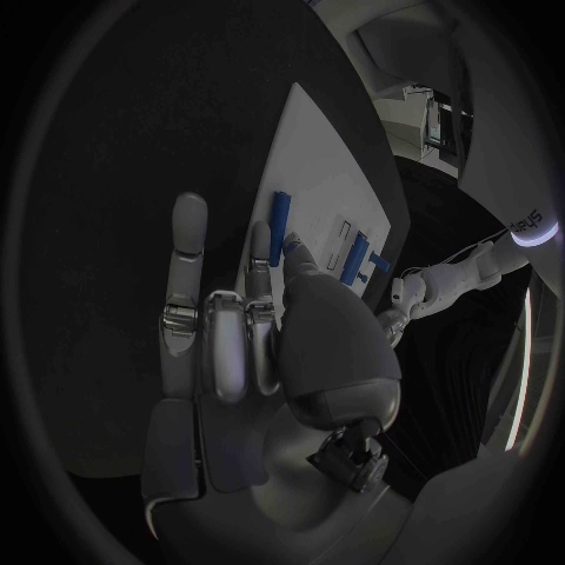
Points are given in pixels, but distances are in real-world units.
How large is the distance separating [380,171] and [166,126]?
0.987 ft

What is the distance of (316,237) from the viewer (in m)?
0.18

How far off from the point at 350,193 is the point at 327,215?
0.164 ft

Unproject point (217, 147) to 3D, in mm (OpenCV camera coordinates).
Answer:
(-40, -71, 86)

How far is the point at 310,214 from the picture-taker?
157 mm

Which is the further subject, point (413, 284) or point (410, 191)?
point (410, 191)

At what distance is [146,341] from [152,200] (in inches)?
3.83

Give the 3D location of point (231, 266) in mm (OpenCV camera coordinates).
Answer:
(-40, -10, 131)

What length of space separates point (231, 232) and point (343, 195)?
143mm

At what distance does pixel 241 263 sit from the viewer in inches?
5.26

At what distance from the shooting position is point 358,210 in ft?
0.70

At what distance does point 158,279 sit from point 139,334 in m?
0.05

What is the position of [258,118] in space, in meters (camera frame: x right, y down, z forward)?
(-0.015, -0.095, 0.091)

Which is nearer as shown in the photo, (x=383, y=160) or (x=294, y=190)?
(x=294, y=190)

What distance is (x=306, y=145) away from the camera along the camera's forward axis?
0.395 ft

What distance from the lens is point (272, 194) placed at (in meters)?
0.12

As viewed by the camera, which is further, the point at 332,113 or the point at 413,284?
the point at 413,284

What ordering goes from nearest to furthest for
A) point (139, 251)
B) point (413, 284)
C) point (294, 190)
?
1. point (139, 251)
2. point (294, 190)
3. point (413, 284)

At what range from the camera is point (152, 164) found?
6.7 centimetres

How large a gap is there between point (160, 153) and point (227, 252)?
0.08 metres

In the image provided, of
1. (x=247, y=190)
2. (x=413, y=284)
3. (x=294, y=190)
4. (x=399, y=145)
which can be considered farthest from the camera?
(x=399, y=145)

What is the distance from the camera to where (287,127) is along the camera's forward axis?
0.10 metres

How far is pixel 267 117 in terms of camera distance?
94 mm
